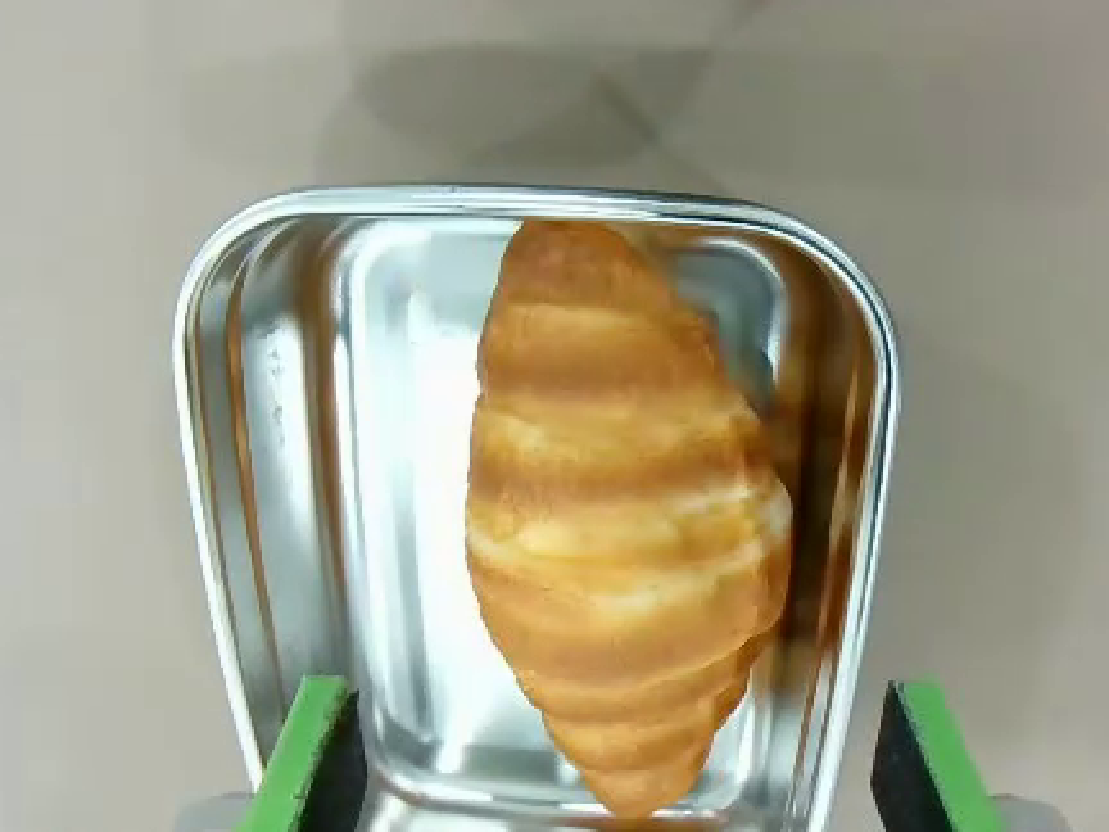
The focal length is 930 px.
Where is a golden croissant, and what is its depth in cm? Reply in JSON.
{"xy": [622, 507], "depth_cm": 17.4}
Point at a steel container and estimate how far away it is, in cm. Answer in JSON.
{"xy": [211, 486], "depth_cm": 16.6}
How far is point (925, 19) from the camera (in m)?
0.177
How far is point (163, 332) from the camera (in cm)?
21.4
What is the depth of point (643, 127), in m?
0.190
